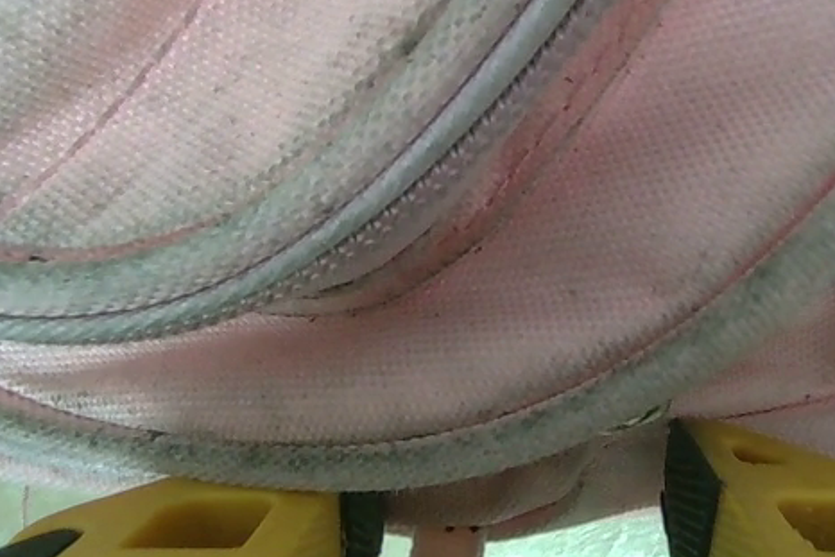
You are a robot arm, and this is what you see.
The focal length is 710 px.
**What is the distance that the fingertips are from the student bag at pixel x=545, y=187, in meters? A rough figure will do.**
0.04 m.

